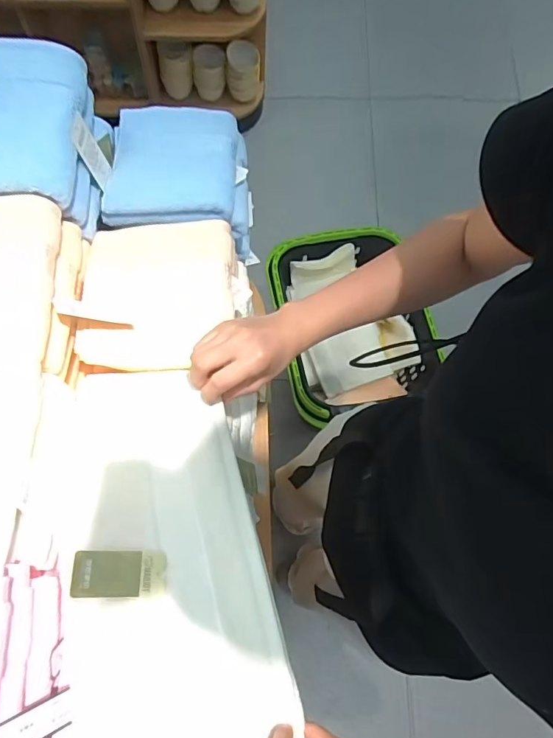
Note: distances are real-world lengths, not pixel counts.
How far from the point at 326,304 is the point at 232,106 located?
168.5 centimetres

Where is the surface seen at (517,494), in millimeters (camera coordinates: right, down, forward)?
(120, 64, 227)

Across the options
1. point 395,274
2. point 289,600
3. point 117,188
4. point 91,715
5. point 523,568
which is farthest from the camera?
point 289,600

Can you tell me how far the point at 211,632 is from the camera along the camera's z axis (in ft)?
1.188

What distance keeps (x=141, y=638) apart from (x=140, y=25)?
5.820 feet

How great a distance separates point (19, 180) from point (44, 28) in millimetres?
1421

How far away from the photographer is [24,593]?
0.335 m

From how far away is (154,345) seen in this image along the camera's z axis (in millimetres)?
501

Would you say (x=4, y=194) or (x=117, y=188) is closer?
(x=4, y=194)

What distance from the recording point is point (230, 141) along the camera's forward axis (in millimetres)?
630

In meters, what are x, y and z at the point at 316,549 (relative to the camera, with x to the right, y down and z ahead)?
(0.113, 0.524, 1.251)

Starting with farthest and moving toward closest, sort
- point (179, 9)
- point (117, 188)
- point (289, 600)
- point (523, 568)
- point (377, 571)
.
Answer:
1. point (179, 9)
2. point (289, 600)
3. point (117, 188)
4. point (377, 571)
5. point (523, 568)

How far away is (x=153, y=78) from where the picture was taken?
172.4 centimetres

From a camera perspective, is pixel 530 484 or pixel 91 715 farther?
pixel 91 715

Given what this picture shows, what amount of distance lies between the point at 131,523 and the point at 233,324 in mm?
204

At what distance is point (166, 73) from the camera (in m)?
1.733

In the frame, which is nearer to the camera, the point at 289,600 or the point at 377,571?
the point at 377,571

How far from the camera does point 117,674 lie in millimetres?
343

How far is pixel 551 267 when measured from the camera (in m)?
0.254

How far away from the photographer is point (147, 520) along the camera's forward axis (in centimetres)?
39.7

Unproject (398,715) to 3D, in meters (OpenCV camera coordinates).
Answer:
(0.359, 1.018, 1.222)

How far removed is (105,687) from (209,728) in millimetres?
93

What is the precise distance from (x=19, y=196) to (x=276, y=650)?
50.5 centimetres
